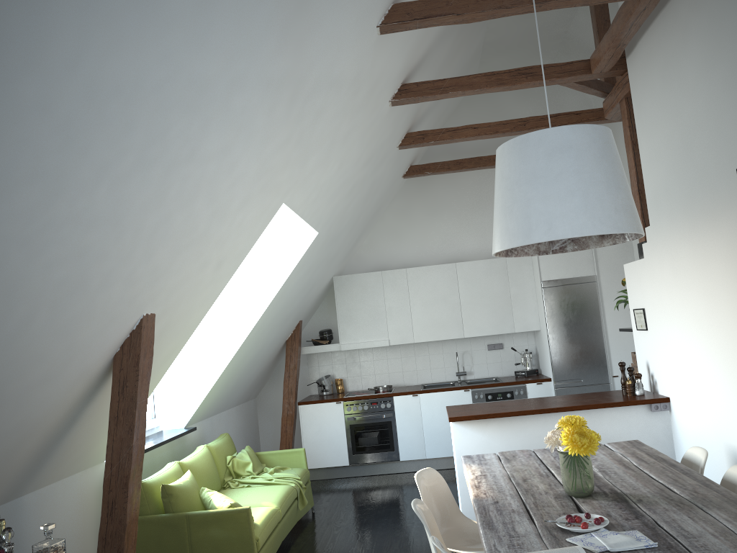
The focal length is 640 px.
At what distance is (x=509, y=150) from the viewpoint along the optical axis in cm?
295

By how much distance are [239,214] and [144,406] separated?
3.98 ft

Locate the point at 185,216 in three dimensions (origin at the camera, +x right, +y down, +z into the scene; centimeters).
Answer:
(-91, -30, 316)

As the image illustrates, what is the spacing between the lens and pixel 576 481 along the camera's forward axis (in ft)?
9.63

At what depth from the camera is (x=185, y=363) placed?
584 centimetres

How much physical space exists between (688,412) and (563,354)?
2662 mm

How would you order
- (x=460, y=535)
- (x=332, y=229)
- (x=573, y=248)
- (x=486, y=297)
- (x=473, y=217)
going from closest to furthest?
(x=573, y=248), (x=460, y=535), (x=332, y=229), (x=486, y=297), (x=473, y=217)

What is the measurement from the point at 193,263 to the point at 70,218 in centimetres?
131

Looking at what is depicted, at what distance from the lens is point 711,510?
2587mm

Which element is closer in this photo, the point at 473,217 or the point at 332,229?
the point at 332,229

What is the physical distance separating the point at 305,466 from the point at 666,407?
10.6ft

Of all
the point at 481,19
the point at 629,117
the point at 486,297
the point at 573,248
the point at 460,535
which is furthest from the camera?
the point at 486,297

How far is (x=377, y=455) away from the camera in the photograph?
732 centimetres

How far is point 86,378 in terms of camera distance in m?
3.29

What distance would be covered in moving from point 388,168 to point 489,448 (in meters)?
3.18

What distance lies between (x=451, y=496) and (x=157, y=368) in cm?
204

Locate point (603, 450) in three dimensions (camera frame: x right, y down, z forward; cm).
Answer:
(143, 106, 388)

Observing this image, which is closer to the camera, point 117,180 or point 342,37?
point 117,180

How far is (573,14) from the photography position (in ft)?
22.3

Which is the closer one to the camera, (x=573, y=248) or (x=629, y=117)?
(x=573, y=248)

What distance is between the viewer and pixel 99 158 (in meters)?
2.27

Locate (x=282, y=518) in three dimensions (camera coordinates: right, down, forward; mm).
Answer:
(-659, 1856, 4891)

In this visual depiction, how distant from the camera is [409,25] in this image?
3.94 metres
